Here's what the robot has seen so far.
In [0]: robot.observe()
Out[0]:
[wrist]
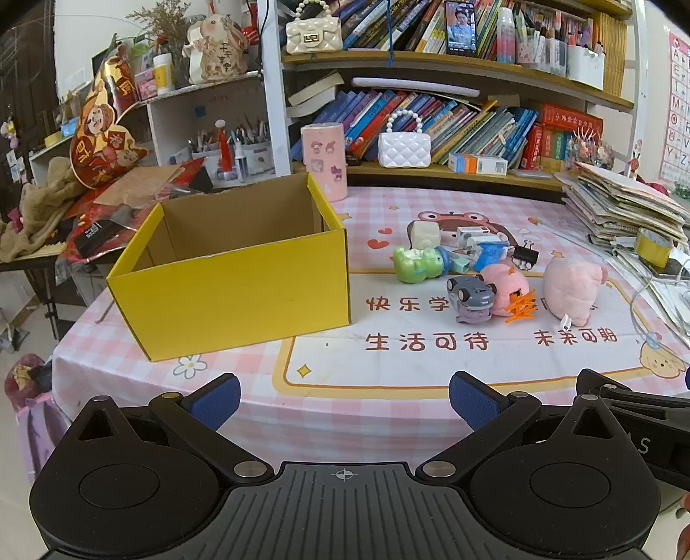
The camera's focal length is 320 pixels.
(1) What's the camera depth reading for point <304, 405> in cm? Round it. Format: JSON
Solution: {"estimate_cm": 28}
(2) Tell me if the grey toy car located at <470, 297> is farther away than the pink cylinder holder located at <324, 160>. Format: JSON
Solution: {"estimate": false}
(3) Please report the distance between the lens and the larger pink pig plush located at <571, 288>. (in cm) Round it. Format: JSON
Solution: {"estimate_cm": 31}
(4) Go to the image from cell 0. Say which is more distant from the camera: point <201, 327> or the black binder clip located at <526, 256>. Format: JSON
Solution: {"estimate": "black binder clip located at <526, 256>"}
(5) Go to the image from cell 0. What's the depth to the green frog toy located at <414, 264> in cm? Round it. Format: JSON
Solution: {"estimate_cm": 39}
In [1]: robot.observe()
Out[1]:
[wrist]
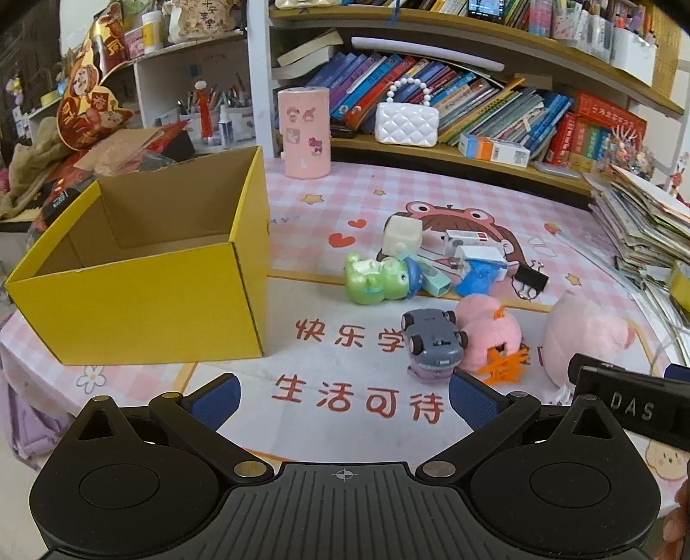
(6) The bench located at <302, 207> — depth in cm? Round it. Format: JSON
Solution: {"estimate_cm": 47}
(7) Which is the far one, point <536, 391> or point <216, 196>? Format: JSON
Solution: {"estimate": "point <216, 196>"}
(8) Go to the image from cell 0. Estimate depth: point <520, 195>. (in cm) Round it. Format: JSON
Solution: {"estimate_cm": 72}
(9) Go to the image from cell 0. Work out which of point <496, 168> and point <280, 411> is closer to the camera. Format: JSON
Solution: {"estimate": "point <280, 411>"}
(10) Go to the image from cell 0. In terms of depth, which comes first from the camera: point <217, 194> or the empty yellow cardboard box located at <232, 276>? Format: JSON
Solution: {"estimate": "empty yellow cardboard box located at <232, 276>"}
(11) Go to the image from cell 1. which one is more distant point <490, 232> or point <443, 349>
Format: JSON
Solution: {"estimate": "point <490, 232>"}
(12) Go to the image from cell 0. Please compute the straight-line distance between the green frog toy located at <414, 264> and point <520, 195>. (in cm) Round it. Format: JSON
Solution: {"estimate_cm": 54}
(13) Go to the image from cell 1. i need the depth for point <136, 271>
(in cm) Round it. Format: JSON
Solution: {"estimate_cm": 19}
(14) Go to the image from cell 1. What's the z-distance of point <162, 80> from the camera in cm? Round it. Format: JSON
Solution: {"estimate_cm": 67}
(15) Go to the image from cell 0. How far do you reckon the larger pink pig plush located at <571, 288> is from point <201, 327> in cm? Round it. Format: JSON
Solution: {"estimate_cm": 42}
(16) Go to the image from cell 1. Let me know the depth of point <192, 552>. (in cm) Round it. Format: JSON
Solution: {"estimate_cm": 3}
